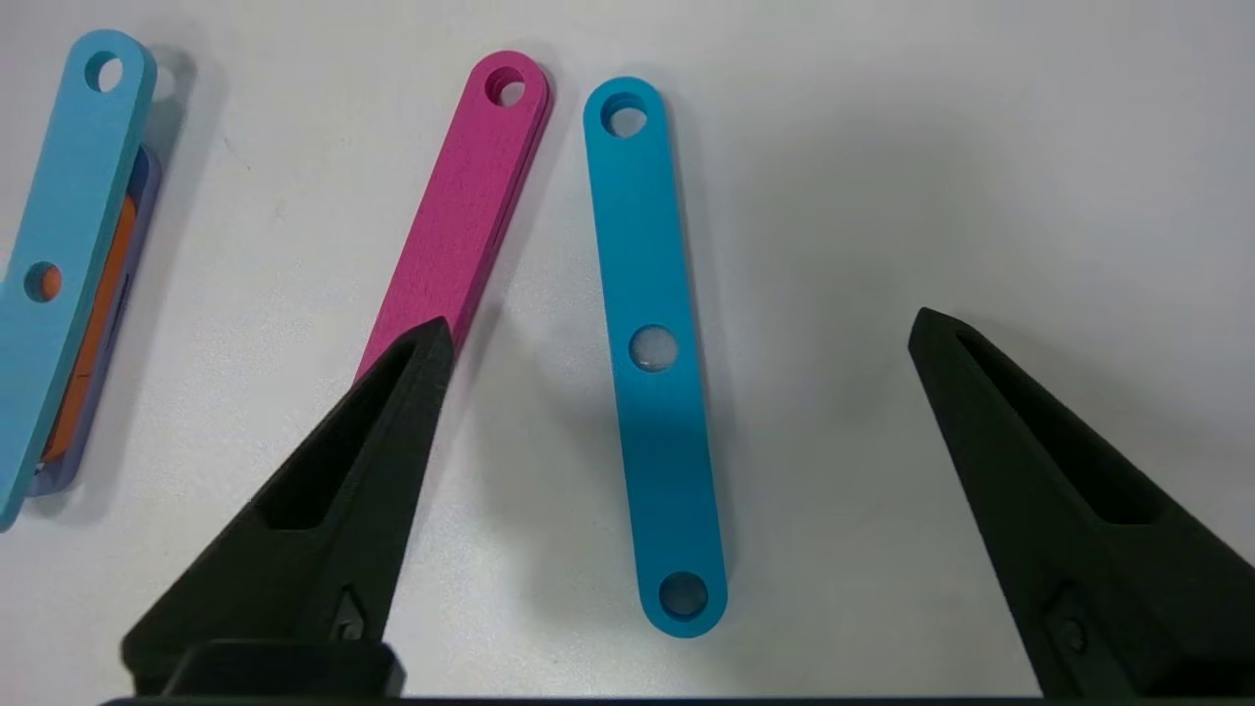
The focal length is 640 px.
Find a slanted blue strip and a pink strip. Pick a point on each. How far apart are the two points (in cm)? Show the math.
Slanted blue strip: at (98, 119), depth ~ 14.3 cm
Pink strip: at (481, 168), depth ~ 13.8 cm
Difference in the image plane ~ 8.9 cm
Depth difference = 14.3 - 13.8 = 0.5 cm
Distance = sqrt(difference in the image plane**2 + depth difference**2) = sqrt(8.9**2 + 0.5**2) = 8.9 cm
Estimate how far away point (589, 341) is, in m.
0.141
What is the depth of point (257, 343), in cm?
14.9
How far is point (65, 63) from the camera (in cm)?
16.0
